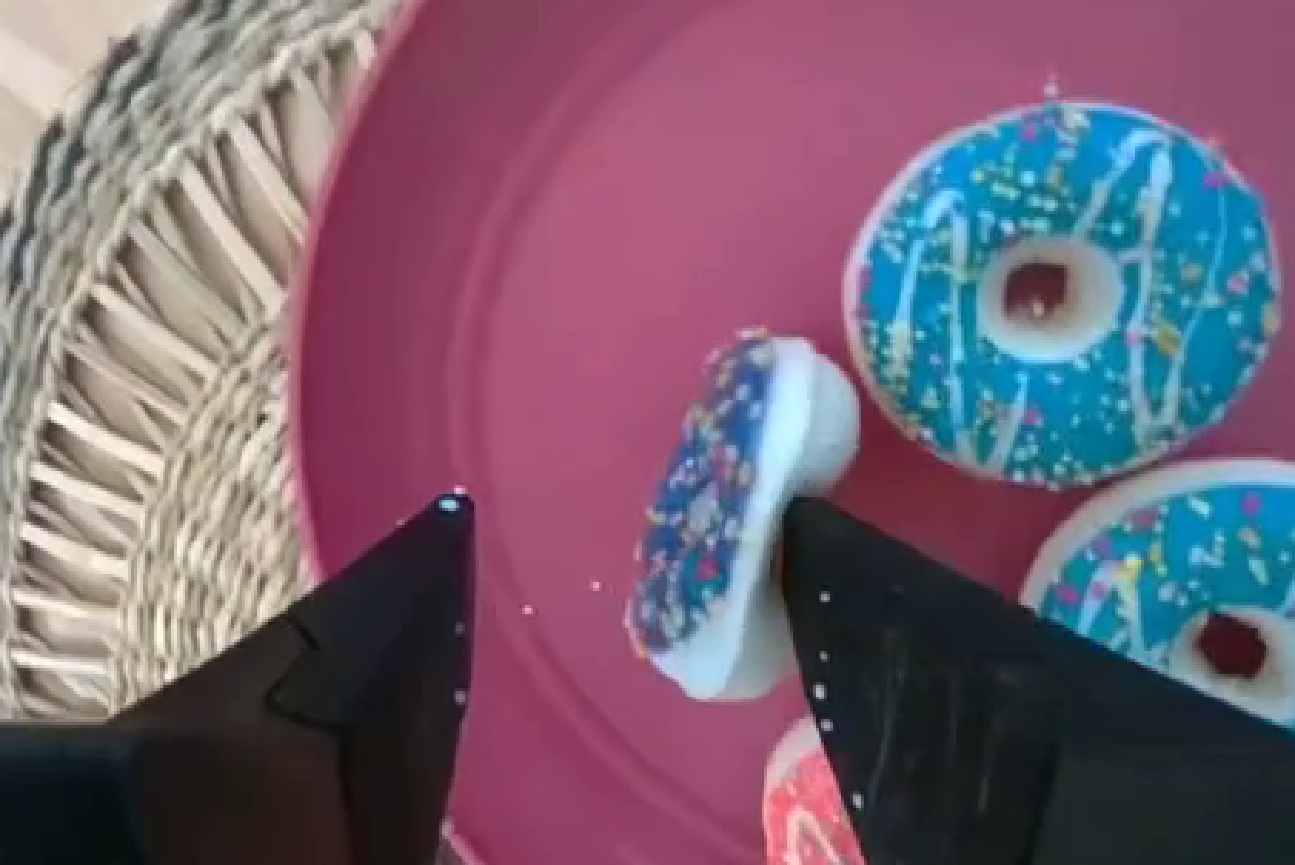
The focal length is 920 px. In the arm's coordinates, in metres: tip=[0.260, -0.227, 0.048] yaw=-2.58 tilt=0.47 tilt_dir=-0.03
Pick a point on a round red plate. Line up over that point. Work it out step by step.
Round red plate: at (571, 215)
Spot straight below the gripper: (652, 543)
Gap right in the image ~ -0.022 m
Gap up in the image ~ 0.046 m
Image right, in the arm's axes = (cos(yaw), sin(yaw)) = (cos(-2.58), sin(-2.58)) = (-0.846, -0.533)
Image up, in the arm's axes = (-sin(yaw), cos(yaw)) = (0.533, -0.846)
Move = gap right * image right + gap up * image up = -0.022 * (-0.846, -0.533) + 0.046 * (0.533, -0.846) = (0.043, -0.027) m
Goal = tip + move = (0.260, -0.227) + (0.043, -0.027) = (0.303, -0.254) m
Distance to move = sqrt(0.043**2 + (-0.027)**2) = 0.051 m
Lined up before the move (within 0.02 m)? 0.051 >= 0.02, so no
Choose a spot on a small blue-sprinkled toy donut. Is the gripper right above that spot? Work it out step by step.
Small blue-sprinkled toy donut: at (728, 509)
Spot straight below the gripper: (652, 543)
Gap right in the image ~ 0.010 m
Gap up in the image ~ 0.007 m
Image right, in the arm's axes = (cos(yaw), sin(yaw)) = (cos(-2.58), sin(-2.58)) = (-0.846, -0.533)
Image up, in the arm's axes = (-sin(yaw), cos(yaw)) = (0.533, -0.846)
Move = gap right * image right + gap up * image up = 0.010 * (-0.846, -0.533) + 0.007 * (0.533, -0.846) = (-0.005, -0.011) m
Goal = tip + move = (0.260, -0.227) + (-0.005, -0.011) = (0.255, -0.238) m
Distance to move = sqrt((-0.005)**2 + (-0.011)**2) = 0.012 m
Lined up (within 0.02 m)? 0.012 < 0.02, so yes
